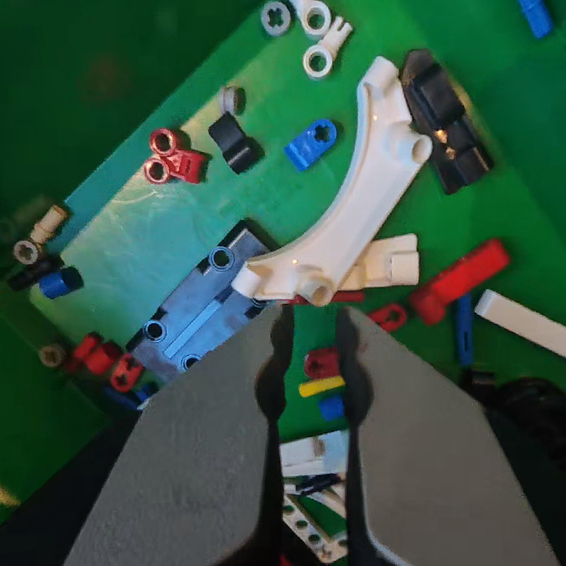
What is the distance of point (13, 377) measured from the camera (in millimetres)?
164

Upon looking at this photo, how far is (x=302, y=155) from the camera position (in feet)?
0.509

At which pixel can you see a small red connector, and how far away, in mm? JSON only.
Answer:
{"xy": [320, 361], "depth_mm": 166}

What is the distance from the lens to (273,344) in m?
0.115

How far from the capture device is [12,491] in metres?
0.140

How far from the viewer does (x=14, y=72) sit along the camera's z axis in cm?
10.7

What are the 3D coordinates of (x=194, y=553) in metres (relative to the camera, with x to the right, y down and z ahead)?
(-0.012, 0.036, 0.066)

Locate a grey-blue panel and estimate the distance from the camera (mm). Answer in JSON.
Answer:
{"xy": [196, 313], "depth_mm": 167}

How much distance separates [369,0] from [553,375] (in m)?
0.125

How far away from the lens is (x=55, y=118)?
0.128 meters

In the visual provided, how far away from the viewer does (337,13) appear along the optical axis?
0.153 m

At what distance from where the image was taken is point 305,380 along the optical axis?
17.2 cm

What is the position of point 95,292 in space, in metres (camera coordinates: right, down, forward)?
(-0.059, 0.005, 0.175)
